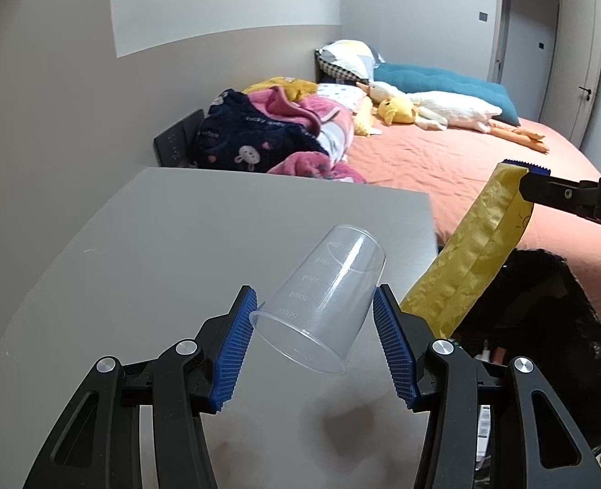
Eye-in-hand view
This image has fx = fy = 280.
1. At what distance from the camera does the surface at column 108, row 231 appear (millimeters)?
340mm
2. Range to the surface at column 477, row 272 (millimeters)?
141mm
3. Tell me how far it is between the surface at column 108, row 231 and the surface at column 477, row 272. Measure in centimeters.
42.8cm
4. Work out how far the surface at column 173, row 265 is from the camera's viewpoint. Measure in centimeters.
29.3cm
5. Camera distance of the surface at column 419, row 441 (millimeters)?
156mm
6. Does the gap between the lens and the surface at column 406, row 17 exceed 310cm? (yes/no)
No
